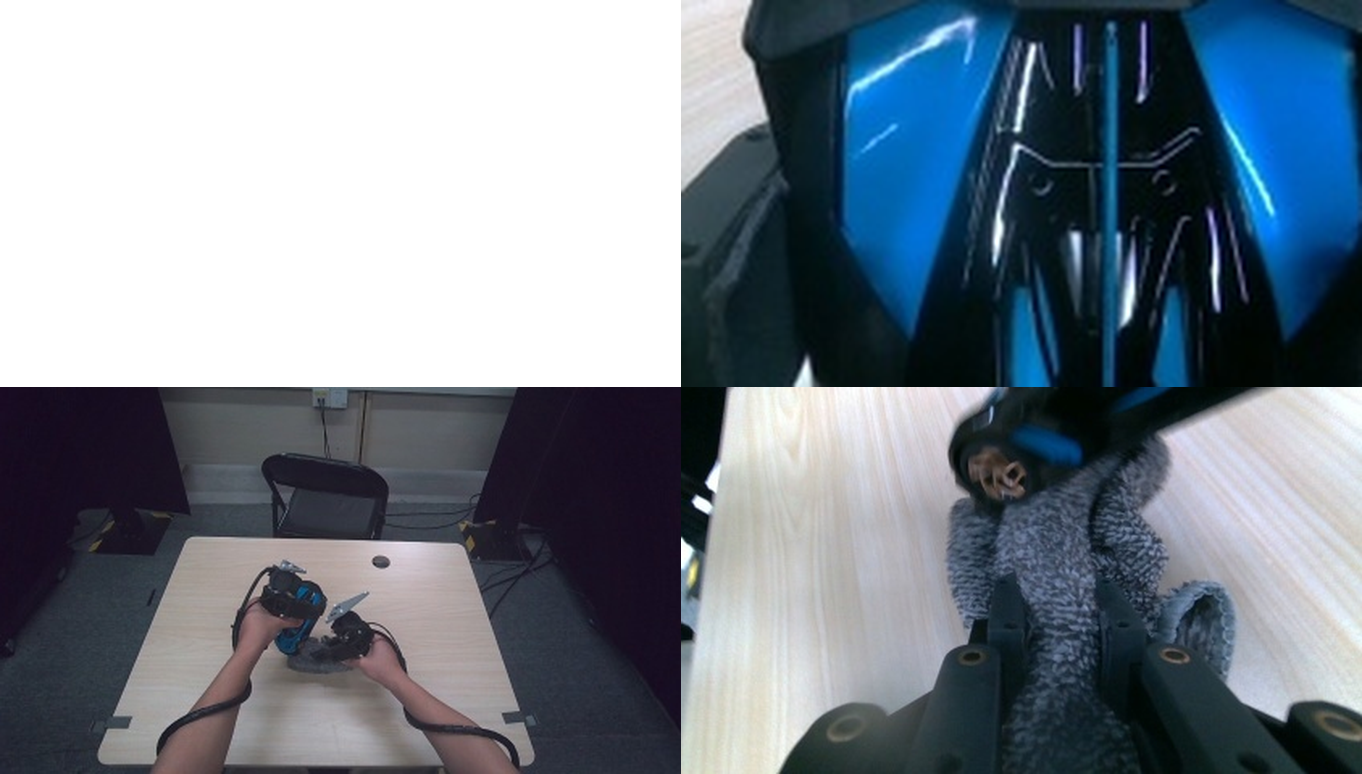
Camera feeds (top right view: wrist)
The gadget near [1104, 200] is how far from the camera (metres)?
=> Close to 0.072 m.
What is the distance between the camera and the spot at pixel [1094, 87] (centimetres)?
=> Around 7.1 cm.
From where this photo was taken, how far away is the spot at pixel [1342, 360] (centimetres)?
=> The spot at pixel [1342, 360] sits about 7.5 cm away.
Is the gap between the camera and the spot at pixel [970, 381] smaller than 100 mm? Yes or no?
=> Yes
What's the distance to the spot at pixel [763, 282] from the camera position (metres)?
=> The camera is 0.070 m from the spot at pixel [763, 282].
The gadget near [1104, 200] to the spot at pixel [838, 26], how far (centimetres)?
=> Roughly 2.9 cm in a straight line.
